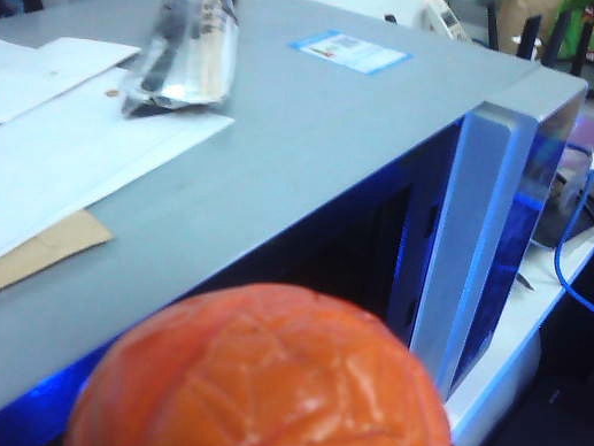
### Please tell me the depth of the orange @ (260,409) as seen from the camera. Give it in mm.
70

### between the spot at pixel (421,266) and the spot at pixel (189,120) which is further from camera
spot at pixel (421,266)

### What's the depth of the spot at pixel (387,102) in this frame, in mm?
264

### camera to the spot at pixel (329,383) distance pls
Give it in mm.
75

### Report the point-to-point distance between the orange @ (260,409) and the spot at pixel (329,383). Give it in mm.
11

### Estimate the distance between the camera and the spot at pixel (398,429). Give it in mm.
77

